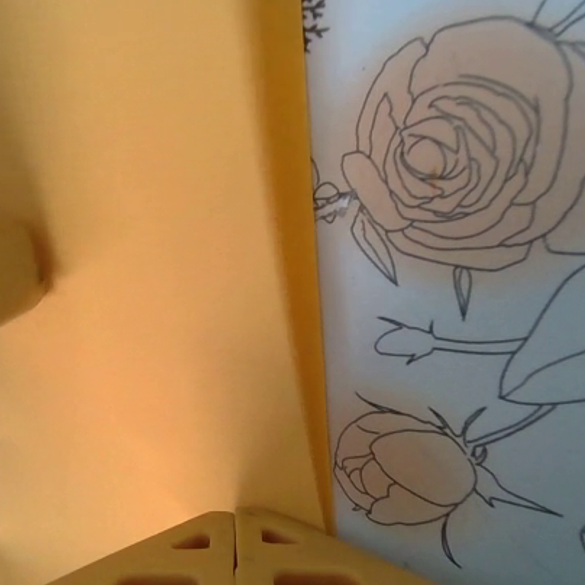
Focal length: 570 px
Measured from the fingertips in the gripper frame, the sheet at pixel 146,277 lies 1.4 centimetres to the left, 4.0 centimetres up and 1.6 centimetres forward.
